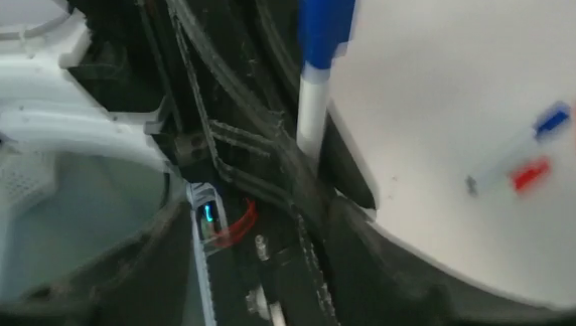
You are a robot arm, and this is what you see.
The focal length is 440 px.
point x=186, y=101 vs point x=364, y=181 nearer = Point x=364, y=181
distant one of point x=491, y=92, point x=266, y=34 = Point x=491, y=92
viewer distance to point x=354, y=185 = 156 mm
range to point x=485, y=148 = 391 mm
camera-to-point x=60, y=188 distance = 660 mm
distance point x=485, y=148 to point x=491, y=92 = 62 mm
